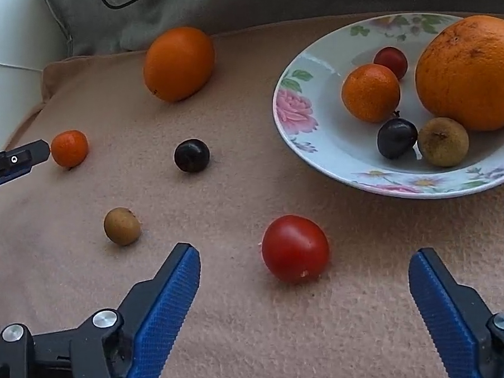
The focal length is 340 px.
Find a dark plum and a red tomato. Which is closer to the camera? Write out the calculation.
Dark plum: at (191, 155), depth ≈ 22.7 cm
Red tomato: at (295, 248), depth ≈ 14.8 cm
Comparison: 14.8 < 22.7
Answer: red tomato
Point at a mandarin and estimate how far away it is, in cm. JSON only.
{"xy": [371, 91], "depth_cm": 19.7}
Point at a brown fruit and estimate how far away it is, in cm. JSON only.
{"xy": [123, 225], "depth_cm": 19.5}
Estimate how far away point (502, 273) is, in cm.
13.2
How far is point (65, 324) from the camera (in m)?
0.17
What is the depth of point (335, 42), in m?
0.25
